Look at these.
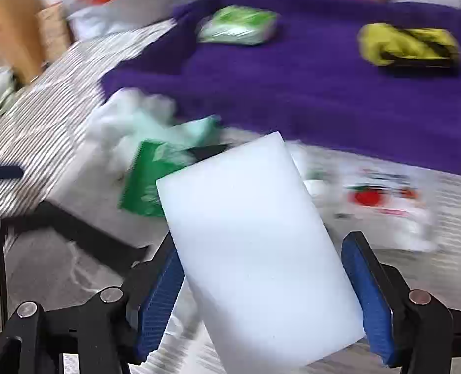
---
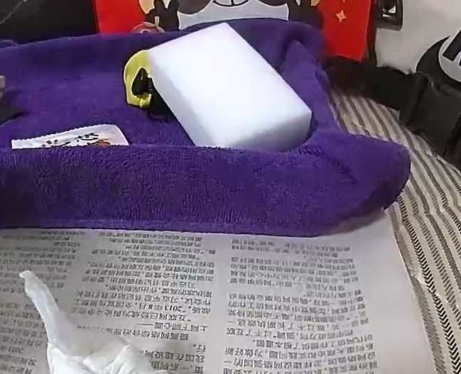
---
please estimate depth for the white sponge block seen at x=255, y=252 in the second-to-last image 9.8 centimeters
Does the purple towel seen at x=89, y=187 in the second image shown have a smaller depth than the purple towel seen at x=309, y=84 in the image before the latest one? Yep
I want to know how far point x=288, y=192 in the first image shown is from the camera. 10.3 centimeters
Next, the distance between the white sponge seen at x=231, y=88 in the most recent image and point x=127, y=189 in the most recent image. 7.2 centimeters
